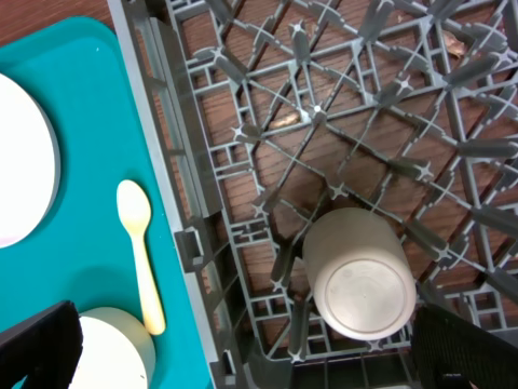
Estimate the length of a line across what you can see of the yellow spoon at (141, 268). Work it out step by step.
Physical size ≈ 15.6 cm
Opposite edges: (130, 181), (150, 333)
Size in the image = √((150 - 130)² + (333 - 181)²) = 153 px
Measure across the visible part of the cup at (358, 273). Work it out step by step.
Physical size ≈ 5.7 cm
Opposite edges: (312, 289), (406, 258)
Size in the image = √((406 - 312)² + (289 - 258)²) = 99 px
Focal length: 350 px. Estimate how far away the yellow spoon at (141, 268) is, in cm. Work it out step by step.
Distance = focal length · physical size / size in the image = 350 · 15.6 / 153 = 35.7 cm
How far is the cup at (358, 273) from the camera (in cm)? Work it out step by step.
Distance = focal length · physical size / size in the image = 350 · 5.7 / 99 = 20.2 cm
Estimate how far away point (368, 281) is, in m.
0.195
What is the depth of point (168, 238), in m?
0.347
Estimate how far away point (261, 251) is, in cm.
32.6
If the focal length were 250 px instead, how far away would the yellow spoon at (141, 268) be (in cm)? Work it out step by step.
Distance = focal length · physical size / size in the image = 250 · 15.6 / 153 = 25.5 cm
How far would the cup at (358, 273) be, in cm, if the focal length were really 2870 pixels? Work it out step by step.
Distance = focal length · physical size / size in the image = 2870 · 5.7 / 99 = 165.2 cm
